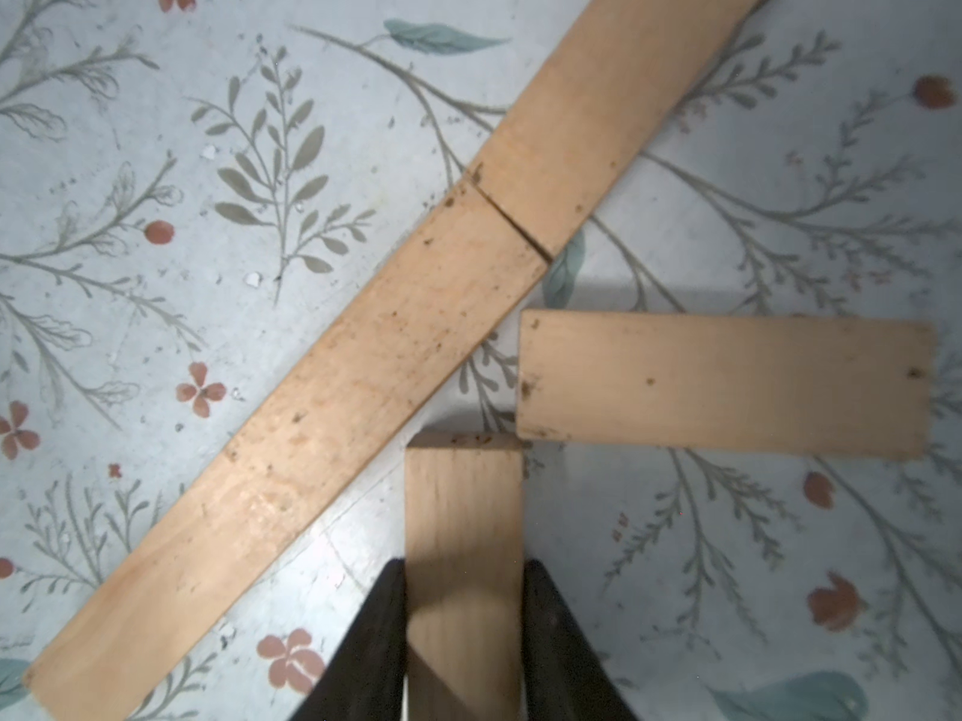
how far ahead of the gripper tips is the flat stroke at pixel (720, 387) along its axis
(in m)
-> 0.006 metres.
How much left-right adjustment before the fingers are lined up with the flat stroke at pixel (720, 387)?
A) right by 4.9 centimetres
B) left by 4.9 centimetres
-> A
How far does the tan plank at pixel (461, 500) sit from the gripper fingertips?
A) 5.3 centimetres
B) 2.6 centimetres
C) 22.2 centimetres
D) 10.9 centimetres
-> B
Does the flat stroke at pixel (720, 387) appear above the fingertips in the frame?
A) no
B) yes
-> B
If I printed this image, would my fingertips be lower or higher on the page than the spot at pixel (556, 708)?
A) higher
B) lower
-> A
